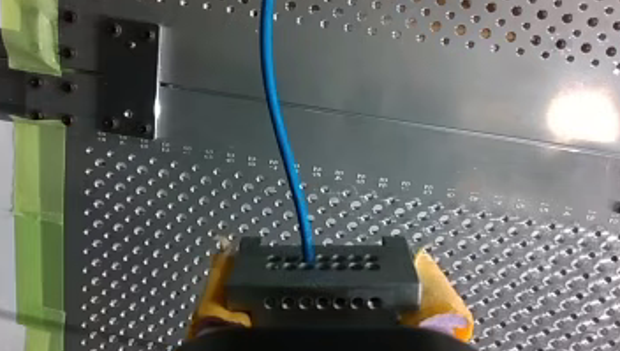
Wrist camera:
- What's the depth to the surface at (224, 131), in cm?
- 48cm
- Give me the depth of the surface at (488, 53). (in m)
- 0.44m
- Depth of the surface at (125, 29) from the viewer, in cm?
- 46cm
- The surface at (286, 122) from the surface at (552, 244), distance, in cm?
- 26cm
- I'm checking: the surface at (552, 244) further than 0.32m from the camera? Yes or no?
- yes
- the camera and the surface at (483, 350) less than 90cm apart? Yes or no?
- yes
